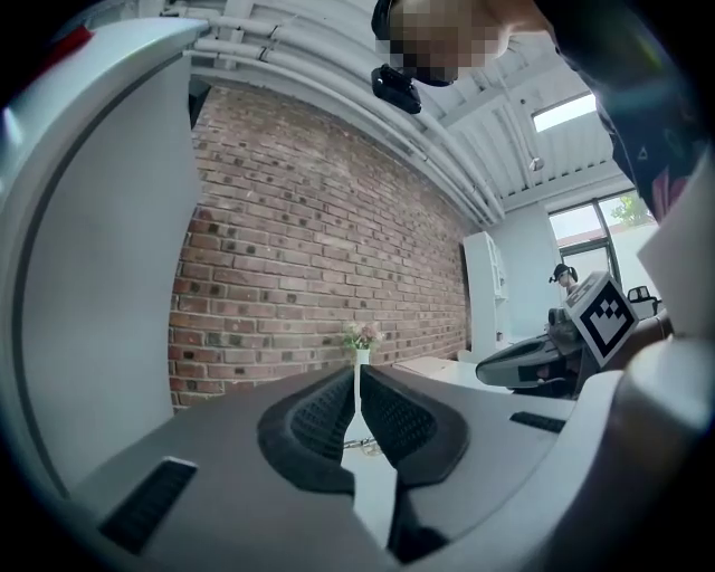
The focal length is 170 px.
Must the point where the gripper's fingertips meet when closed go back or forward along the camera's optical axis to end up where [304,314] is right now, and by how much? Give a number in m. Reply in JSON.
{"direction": "forward", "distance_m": 0.604}

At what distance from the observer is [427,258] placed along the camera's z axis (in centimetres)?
134.2

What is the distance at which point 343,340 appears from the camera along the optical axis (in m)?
0.805

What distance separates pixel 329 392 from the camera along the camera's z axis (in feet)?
0.253

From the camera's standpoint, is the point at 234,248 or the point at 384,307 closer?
the point at 234,248

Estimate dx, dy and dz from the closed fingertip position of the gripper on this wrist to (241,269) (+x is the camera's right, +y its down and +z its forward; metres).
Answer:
(-0.463, -0.112, 0.485)

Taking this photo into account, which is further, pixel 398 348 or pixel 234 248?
pixel 398 348

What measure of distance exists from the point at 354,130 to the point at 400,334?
64.27 inches

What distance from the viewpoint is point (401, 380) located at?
7.8cm

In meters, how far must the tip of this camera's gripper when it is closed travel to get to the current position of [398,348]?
0.995

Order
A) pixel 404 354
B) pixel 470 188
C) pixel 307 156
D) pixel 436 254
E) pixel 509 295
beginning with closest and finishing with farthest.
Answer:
pixel 307 156
pixel 404 354
pixel 436 254
pixel 470 188
pixel 509 295

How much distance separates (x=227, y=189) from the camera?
0.579 meters

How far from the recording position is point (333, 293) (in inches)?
31.93

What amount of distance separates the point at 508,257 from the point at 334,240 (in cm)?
292.3

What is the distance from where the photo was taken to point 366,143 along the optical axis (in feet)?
3.823

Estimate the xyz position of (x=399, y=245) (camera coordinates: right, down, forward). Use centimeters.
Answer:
(30.0, -27.8, 115.3)

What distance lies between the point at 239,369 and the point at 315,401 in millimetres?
691

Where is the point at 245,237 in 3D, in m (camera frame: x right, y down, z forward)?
(-0.461, -0.196, 0.613)

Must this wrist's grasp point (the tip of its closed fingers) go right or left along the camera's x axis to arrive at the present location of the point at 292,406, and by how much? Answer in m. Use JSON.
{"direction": "left", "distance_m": 0.034}

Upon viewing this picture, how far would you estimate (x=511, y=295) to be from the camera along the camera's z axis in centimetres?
210.6

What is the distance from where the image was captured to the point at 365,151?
1136 mm

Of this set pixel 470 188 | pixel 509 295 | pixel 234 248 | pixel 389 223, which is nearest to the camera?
pixel 234 248

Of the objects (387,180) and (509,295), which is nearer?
(387,180)

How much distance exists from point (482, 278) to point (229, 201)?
211.8 centimetres

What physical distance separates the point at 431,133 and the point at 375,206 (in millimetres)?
1044

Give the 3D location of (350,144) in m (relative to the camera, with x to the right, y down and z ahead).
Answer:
(-0.048, -1.045, 1.050)

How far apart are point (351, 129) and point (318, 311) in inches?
56.79
